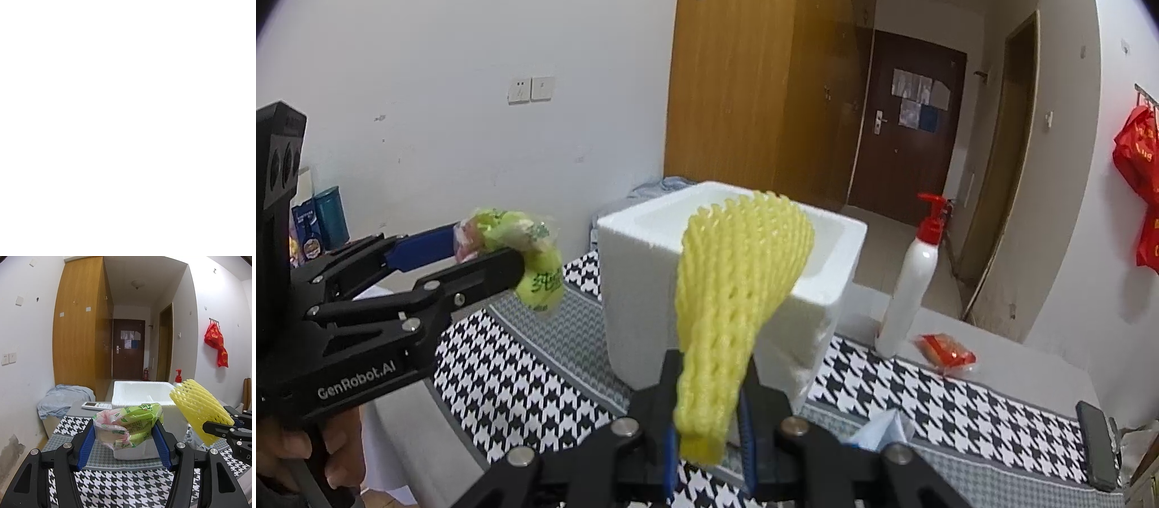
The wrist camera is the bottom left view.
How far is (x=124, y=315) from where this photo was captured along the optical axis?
3.532 meters

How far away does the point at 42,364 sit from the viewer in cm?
112.3

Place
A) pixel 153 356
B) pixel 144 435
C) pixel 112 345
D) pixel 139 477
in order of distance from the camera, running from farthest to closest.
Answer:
pixel 112 345 > pixel 153 356 > pixel 139 477 > pixel 144 435

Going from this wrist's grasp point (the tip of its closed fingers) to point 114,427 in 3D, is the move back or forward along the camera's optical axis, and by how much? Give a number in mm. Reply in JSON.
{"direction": "back", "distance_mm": 28}

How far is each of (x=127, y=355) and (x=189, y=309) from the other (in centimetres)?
269.6

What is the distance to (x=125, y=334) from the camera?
145.45 inches

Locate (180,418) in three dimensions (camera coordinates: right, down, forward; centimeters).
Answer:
(11.7, 7.5, 22.7)

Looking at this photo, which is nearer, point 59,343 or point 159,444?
point 159,444

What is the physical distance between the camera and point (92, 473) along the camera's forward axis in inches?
8.18

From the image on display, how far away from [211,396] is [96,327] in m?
1.482

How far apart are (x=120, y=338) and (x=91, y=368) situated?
2631mm

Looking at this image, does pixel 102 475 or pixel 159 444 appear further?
pixel 102 475

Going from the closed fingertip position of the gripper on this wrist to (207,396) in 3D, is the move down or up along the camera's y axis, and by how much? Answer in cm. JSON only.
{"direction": "up", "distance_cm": 2.4}

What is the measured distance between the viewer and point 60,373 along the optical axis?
141.1 cm

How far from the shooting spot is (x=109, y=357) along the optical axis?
314.1 cm

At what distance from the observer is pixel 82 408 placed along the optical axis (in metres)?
0.519

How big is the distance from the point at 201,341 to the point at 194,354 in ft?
0.695

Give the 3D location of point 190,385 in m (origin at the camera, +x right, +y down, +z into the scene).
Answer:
(0.107, 0.004, 0.178)

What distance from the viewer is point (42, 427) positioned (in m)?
1.064

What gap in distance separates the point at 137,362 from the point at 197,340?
2.741m

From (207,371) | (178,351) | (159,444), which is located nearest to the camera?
(159,444)

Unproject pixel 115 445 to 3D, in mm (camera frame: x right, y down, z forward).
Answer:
(-9, 59, 99)

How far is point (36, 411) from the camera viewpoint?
3.228ft

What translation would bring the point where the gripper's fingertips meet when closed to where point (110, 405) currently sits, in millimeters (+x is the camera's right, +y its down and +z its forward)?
(-71, 64, 410)

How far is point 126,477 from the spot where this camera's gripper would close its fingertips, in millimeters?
185

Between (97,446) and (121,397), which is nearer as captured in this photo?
(121,397)

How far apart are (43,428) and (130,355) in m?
3.321
